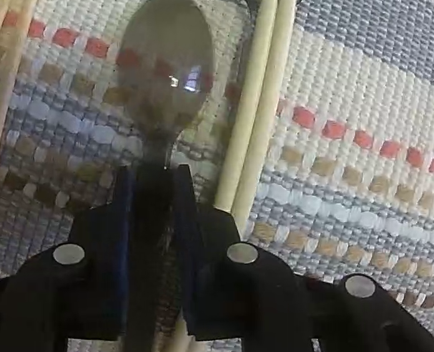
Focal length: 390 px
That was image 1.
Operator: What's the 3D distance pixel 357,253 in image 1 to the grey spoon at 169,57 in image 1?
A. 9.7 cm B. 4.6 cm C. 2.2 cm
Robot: A
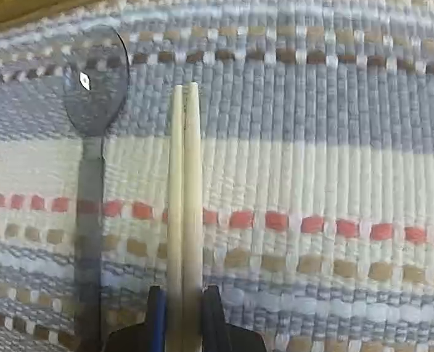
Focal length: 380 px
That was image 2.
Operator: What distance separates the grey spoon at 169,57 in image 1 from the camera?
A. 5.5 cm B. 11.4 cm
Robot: B
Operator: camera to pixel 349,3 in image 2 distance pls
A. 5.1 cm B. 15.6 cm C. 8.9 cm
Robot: B
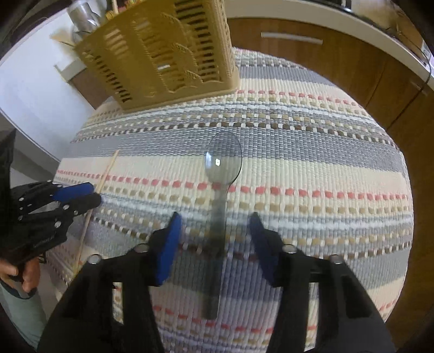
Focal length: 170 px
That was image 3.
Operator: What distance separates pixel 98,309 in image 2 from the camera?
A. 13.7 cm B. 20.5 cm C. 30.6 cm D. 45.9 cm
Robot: A
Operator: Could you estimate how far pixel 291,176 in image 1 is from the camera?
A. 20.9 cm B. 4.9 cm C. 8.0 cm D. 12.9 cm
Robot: D
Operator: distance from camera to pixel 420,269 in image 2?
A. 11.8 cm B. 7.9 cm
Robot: A
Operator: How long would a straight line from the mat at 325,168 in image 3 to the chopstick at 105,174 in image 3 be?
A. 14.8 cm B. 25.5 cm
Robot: B
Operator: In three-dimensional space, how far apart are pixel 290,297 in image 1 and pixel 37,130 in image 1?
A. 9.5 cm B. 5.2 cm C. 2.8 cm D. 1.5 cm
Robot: A
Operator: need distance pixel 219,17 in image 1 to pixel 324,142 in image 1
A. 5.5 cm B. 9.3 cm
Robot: A
